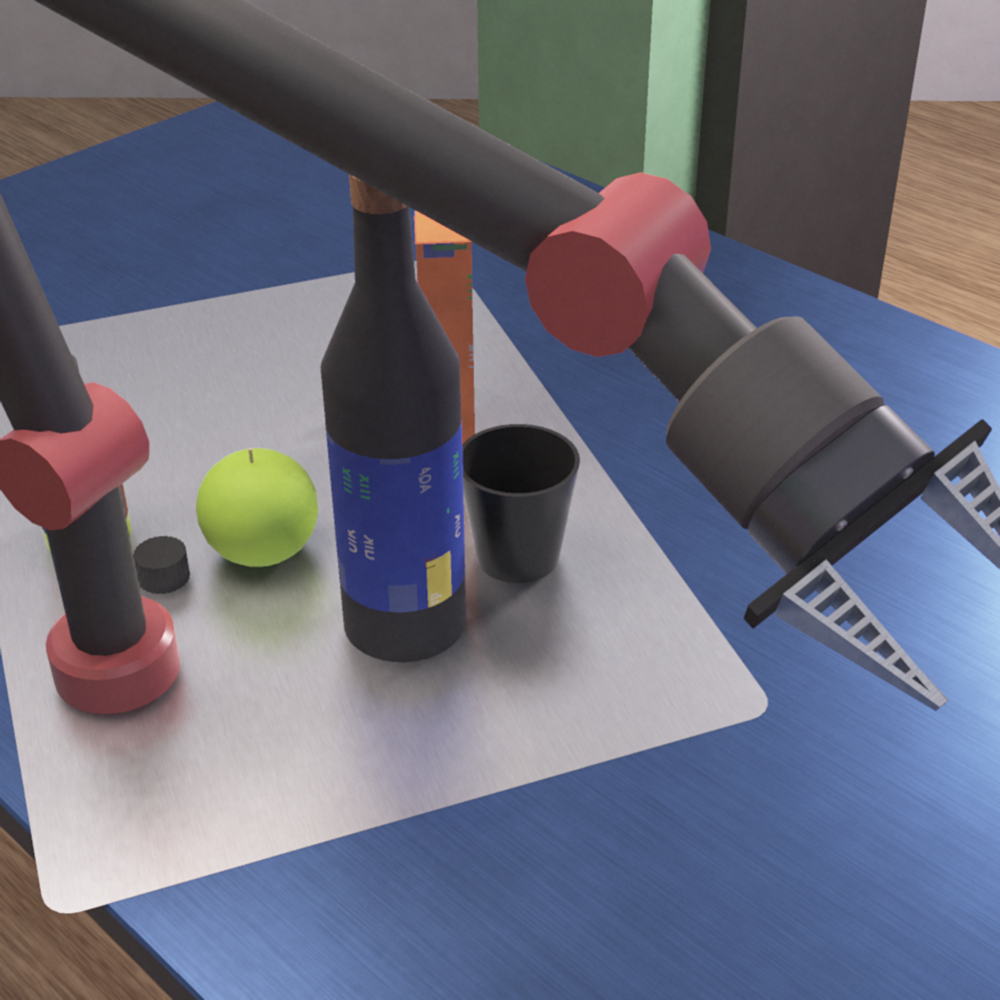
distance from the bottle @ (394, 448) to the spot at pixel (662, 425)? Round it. 13 inches
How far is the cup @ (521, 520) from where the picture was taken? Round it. 37 inches
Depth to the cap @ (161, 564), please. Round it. 38 inches
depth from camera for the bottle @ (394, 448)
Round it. 33 inches
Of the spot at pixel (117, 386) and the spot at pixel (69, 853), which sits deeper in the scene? the spot at pixel (117, 386)
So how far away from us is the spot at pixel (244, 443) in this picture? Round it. 43 inches
